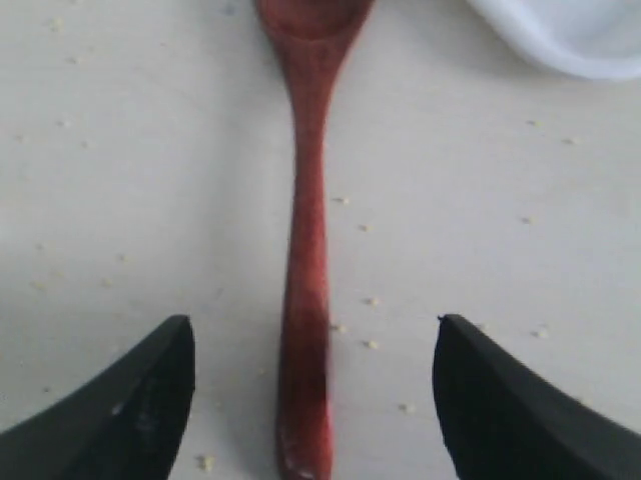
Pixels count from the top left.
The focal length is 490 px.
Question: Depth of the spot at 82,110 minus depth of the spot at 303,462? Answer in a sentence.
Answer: The extra depth of the spot at 82,110 over the spot at 303,462 is 1.0 inches.

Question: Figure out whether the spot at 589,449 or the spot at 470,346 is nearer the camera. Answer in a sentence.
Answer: Between the spot at 470,346 and the spot at 589,449, the one more in the foreground is the spot at 589,449.

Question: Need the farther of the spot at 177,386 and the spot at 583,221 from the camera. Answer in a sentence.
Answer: As for the spot at 177,386 and the spot at 583,221, the farther away is the spot at 583,221.

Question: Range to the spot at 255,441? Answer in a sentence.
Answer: From the look of it, the spot at 255,441 is 5.4 inches from the camera.

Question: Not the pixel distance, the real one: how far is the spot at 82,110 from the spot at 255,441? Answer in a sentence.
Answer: The distance from the spot at 82,110 to the spot at 255,441 is 4.5 inches.

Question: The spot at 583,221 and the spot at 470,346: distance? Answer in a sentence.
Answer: A string stretched from the spot at 583,221 to the spot at 470,346 would measure 3.0 inches.

